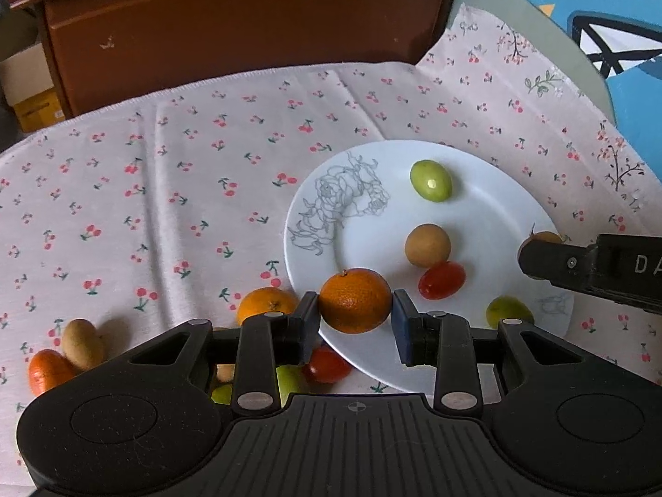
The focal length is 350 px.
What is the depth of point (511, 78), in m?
0.324
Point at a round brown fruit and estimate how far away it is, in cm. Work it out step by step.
Position in the image: (428, 243)
Opposite edges: (405, 254), (448, 236)
Size in the image = sqrt((448 - 405)**2 + (254 - 236)**2) = 47 px
Real size ~ 2.9 cm
Distance from the camera = focal length * real size / size in the image = 350 * 2.9 / 47 = 21.6 cm
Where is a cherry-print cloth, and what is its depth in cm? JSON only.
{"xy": [136, 218], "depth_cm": 21.2}
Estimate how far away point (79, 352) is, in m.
0.131
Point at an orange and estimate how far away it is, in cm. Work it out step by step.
Position in the image: (356, 297)
Opposite edges: (349, 269), (361, 332)
Size in the image = sqrt((361 - 349)**2 + (332 - 269)**2) = 64 px
Real size ~ 2.8 cm
Distance from the camera = focal length * real size / size in the image = 350 * 2.8 / 64 = 15.3 cm
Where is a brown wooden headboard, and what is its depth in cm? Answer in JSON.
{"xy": [138, 16], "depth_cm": 23.4}
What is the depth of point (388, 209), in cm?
24.8
